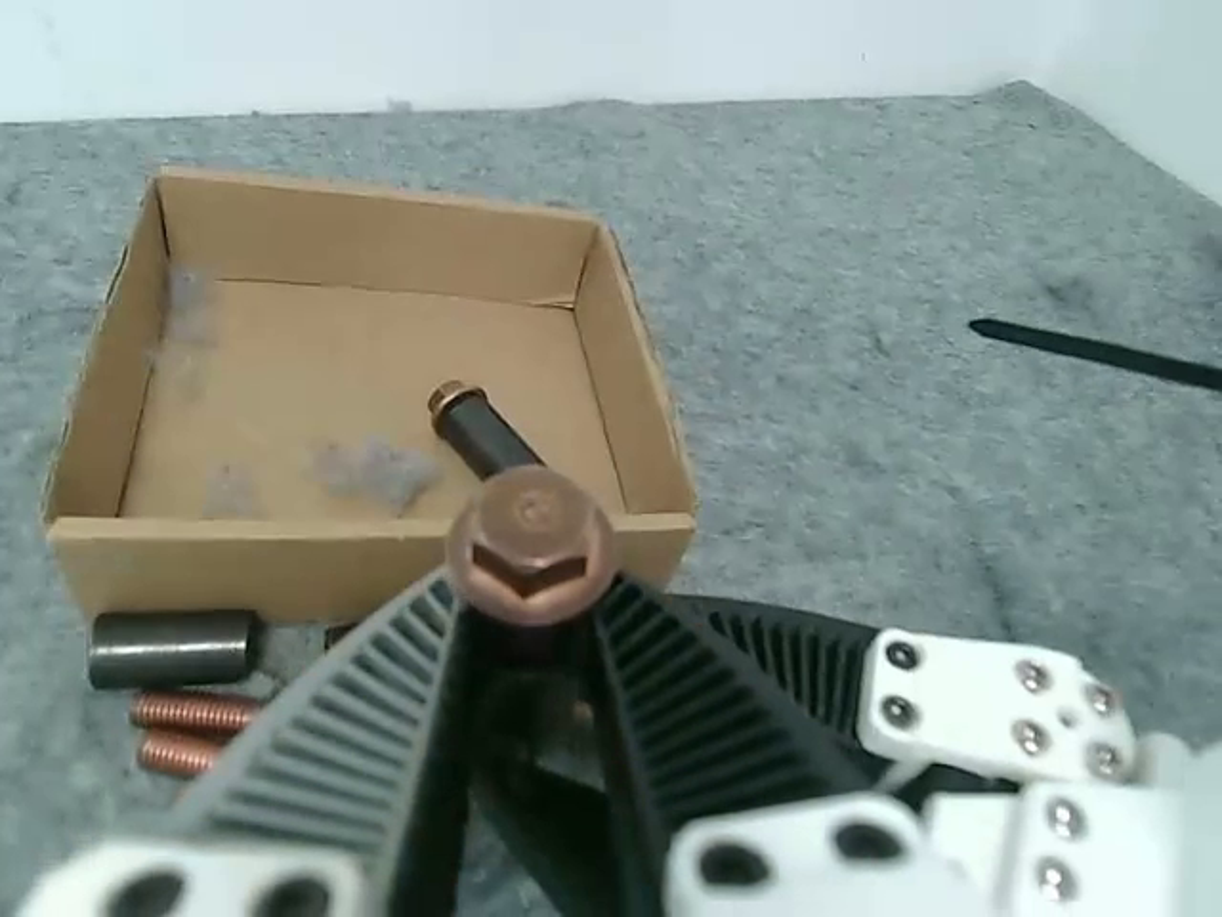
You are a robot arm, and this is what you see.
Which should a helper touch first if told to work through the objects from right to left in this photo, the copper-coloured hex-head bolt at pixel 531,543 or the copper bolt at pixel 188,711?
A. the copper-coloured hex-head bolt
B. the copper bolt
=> A
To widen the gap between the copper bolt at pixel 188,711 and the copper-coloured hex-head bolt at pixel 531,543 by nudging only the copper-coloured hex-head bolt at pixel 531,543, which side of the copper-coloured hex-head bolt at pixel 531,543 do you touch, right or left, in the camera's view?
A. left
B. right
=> A
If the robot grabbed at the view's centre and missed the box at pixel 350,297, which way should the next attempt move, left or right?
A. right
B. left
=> B
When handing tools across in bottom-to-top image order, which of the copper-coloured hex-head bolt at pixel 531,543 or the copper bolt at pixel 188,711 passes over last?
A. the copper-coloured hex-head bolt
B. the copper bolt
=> A
